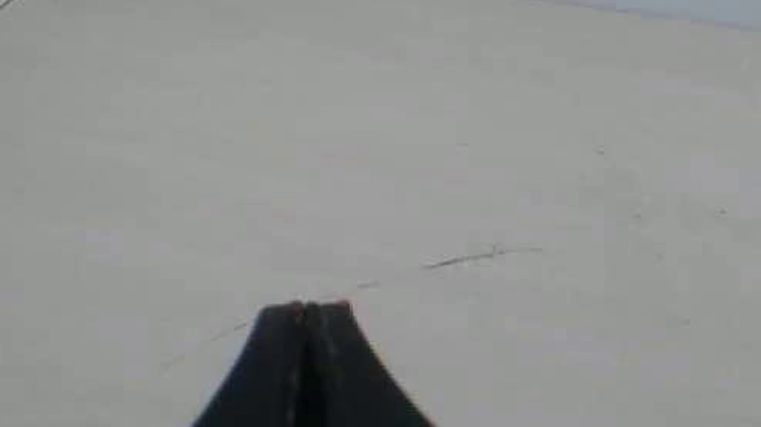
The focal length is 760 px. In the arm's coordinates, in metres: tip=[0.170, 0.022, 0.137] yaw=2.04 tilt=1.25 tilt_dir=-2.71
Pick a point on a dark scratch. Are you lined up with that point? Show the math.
Dark scratch: at (456, 261)
Going straight down, the gripper lands: below the image
Gap right in the image ≈ 0.100 m
Gap up in the image ≈ 0.191 m
Image right, in the arm's axes = (cos(yaw), sin(yaw)) = (cos(2.04), sin(2.04)) = (-0.452, 0.892)
Image up, in the arm's axes = (-sin(yaw), cos(yaw)) = (-0.892, -0.452)
Move = gap right × image right + gap up × image up = 0.100 × (-0.452, 0.892) + 0.191 × (-0.892, -0.452) = (-0.216, 0.003) m
New position = tip + move = (0.170, 0.022) + (-0.216, 0.003) = (-0.046, 0.025) m
Distance to move = √((-0.216)² + 0.003²) = 0.216 m
Lined up (within 0.02 m)? 0.216 ≥ 0.02, so no
